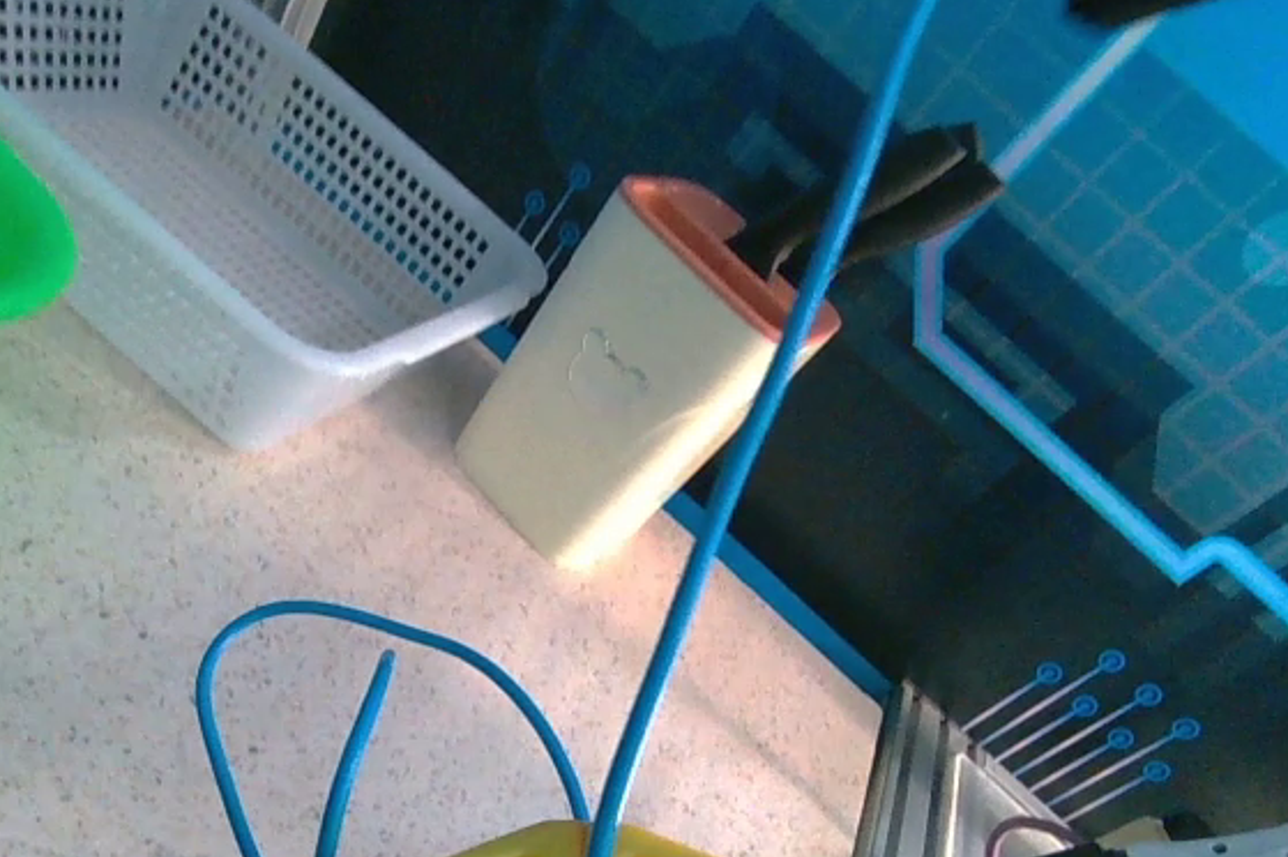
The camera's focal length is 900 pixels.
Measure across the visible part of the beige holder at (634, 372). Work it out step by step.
True size ≈ 23.9 cm
Opposite edges: (531, 540), (736, 212)
Size in the image = √((736 − 531)² + (540 − 212)²) = 387 px
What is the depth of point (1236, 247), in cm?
53.6
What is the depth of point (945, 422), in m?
0.642
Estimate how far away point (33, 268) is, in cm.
34.4
